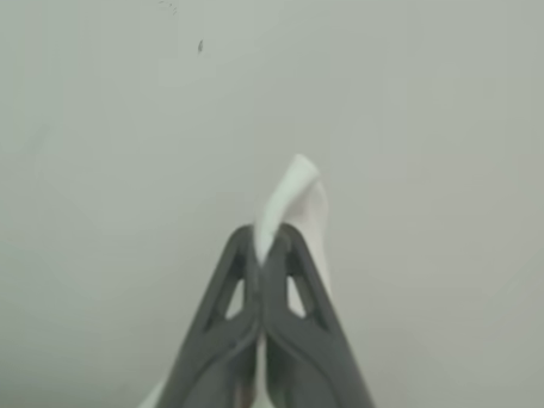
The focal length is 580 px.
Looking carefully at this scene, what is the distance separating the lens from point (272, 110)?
0.471 meters

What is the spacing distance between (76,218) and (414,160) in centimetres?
29.3

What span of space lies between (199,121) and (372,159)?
0.155 metres

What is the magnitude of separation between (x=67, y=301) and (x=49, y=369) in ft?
0.227

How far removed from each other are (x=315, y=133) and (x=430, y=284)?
0.199 metres

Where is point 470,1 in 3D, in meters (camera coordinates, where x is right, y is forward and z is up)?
(0.163, 0.484, 0.166)

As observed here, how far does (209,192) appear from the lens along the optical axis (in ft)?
1.576

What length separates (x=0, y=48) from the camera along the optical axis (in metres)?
0.406

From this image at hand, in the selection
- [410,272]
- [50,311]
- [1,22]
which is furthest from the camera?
[410,272]

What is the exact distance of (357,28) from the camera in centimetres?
46.7

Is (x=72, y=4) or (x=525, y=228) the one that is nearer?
(x=72, y=4)

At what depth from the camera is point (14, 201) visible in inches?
17.39

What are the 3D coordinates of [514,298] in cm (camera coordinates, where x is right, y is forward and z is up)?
(25.1, 60.1, -9.9)

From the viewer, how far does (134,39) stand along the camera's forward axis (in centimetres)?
42.7

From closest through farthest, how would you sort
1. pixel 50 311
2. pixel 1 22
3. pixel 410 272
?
pixel 1 22 → pixel 50 311 → pixel 410 272

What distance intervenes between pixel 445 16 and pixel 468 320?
30.2cm

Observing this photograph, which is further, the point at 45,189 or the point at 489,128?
the point at 489,128

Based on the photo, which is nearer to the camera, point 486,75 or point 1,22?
point 1,22

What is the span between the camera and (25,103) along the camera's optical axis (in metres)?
0.422

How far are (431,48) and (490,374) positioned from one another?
1.184ft

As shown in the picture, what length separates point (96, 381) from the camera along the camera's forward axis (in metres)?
0.510

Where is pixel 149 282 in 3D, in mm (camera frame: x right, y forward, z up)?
(-105, 492, -67)

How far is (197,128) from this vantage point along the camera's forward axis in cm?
46.0
